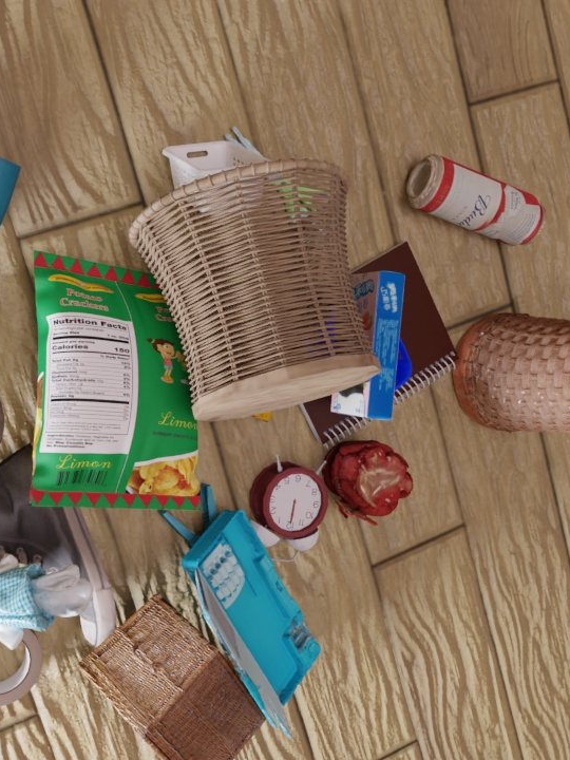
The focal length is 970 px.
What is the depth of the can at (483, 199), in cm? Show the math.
Opposite edges: (408, 174), (541, 227)
Real size ≈ 17.2 cm
Size in pixels = √((541 - 408)² + (227 - 174)²) = 143 px
Distance = focal length × real size / size in pixels = 970 × 17.2 / 143 = 116.7 cm
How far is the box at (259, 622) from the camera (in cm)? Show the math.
Opposite edges: (192, 535), (290, 726)
Real size ≈ 23.5 cm
Size in pixels = √((290 - 192)² + (726 - 535)²) = 215 px
Distance = focal length × real size / size in pixels = 970 × 23.5 / 215 = 106.0 cm
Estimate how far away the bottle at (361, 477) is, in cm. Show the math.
Opposite edges: (322, 480), (412, 480)
Real size ≈ 10.4 cm
Size in pixels = 412 - 322 = 90 px
Distance = focal length × real size / size in pixels = 970 × 10.4 / 90 = 112.1 cm
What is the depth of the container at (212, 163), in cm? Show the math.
Opposite edges: (174, 187), (266, 158)
Real size ≈ 10.2 cm
Size in pixels = √((266 - 174)² + (187 - 158)²) = 96 px
Distance = focal length × real size / size in pixels = 970 × 10.2 / 96 = 103.1 cm
